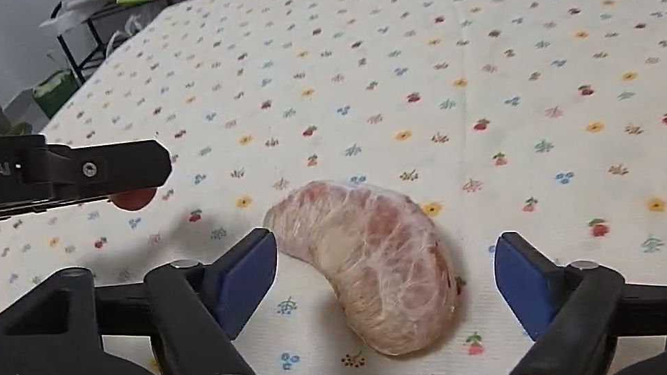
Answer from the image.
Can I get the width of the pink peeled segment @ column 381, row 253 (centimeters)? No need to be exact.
Probably around 4 centimeters.
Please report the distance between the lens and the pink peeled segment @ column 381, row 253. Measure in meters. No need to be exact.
Approximately 0.17 meters.
